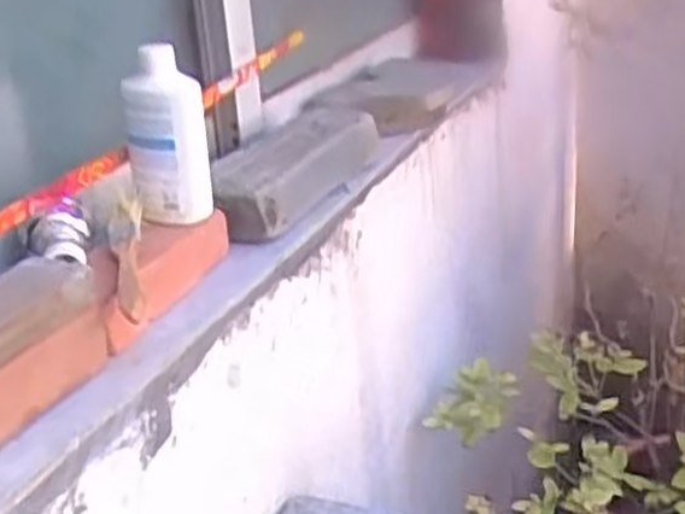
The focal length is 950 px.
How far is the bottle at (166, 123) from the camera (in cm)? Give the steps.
Edge pixels: (155, 43), (178, 225)
Real size ≈ 14.1 cm
Size in the image = sqrt((178 - 155)^2 + (225 - 43)^2) = 183 px
Depth = focal length * real size / size in the image = 950 * 14.1 / 183 = 73.2 cm
